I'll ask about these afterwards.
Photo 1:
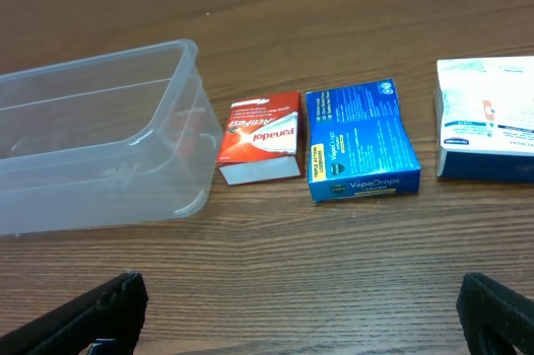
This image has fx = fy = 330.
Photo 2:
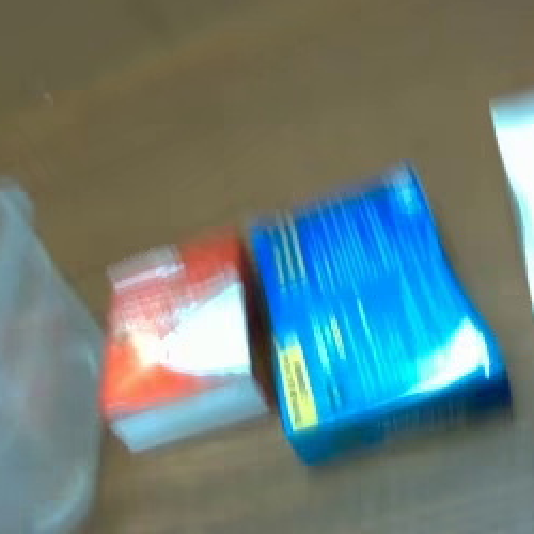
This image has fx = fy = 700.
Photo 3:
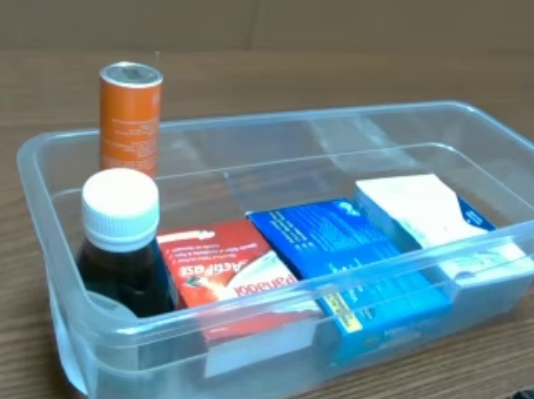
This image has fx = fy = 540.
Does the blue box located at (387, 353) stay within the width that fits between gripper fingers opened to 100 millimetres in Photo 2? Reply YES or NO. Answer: YES.
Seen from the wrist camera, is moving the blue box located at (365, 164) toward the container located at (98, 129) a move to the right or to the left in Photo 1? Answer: Left.
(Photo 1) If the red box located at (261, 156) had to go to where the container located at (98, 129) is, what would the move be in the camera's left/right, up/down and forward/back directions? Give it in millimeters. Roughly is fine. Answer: Left: 187 millimetres / up: 33 millimetres / forward: 83 millimetres.
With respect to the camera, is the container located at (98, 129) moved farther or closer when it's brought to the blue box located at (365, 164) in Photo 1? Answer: Closer.
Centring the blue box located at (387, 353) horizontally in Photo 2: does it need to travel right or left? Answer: Left.
